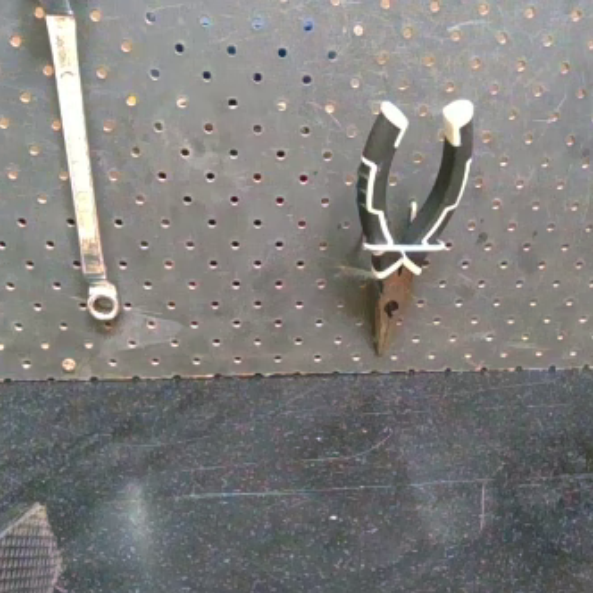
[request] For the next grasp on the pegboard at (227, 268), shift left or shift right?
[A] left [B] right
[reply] A
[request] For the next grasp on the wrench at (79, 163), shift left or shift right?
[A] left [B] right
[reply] A
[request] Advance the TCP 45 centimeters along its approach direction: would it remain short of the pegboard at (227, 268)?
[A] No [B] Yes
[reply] A
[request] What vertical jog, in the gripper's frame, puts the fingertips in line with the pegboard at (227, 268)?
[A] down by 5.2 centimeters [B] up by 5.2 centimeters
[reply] A
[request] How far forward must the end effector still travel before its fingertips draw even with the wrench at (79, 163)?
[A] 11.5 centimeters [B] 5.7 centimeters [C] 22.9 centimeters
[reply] C
